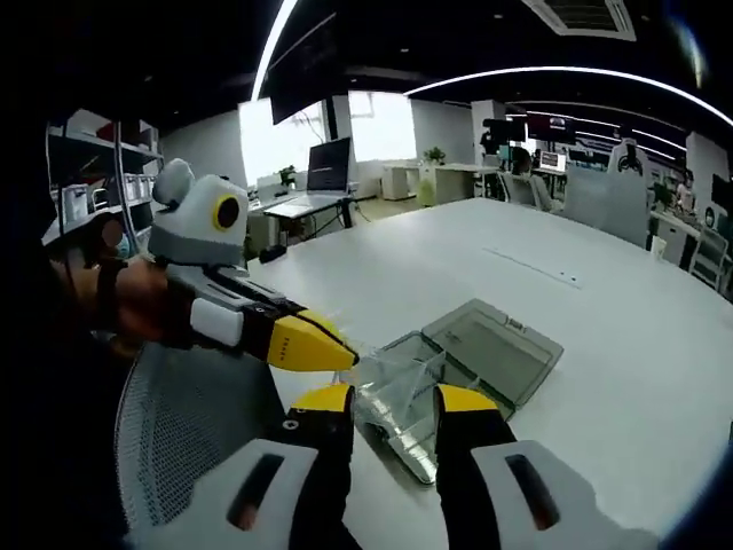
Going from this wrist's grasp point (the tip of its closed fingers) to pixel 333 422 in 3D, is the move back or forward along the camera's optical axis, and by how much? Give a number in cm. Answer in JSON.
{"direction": "back", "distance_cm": 5.4}

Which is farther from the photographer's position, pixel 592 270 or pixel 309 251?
pixel 309 251

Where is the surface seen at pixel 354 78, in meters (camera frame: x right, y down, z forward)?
(-0.617, -4.067, 3.595)

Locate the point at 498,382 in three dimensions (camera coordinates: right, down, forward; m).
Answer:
(0.127, 0.113, 0.233)

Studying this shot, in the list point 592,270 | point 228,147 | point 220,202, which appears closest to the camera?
point 220,202

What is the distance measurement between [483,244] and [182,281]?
2.275 feet

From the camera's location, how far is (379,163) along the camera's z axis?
497.4cm

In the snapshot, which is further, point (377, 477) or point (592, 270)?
point (592, 270)

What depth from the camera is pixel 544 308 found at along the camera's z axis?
0.378 meters

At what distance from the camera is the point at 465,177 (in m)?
4.283

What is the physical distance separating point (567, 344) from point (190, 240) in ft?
1.533

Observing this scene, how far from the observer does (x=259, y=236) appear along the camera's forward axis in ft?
7.695

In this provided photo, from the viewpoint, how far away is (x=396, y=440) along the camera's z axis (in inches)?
7.15

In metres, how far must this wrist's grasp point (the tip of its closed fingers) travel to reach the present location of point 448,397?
0.037

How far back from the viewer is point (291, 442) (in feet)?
0.197

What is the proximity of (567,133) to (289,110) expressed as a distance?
2.961m

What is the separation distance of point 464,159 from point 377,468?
6926 mm

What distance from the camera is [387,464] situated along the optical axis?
196 mm

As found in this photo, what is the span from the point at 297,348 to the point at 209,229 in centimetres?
10.3

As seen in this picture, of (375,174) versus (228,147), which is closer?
(228,147)

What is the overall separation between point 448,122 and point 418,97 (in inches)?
41.06

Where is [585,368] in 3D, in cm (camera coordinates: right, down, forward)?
(29.2, 12.8, 24.6)

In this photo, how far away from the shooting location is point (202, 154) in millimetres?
2956

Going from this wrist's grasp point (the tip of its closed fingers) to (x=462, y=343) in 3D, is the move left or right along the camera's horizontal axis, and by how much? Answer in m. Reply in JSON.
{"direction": "right", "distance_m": 0.089}

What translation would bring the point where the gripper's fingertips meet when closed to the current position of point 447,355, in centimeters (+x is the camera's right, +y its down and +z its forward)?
(6.2, 3.3, 14.4)

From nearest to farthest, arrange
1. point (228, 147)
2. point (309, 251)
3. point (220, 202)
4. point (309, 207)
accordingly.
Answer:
point (220, 202), point (309, 251), point (309, 207), point (228, 147)

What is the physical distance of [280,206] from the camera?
98.9 cm
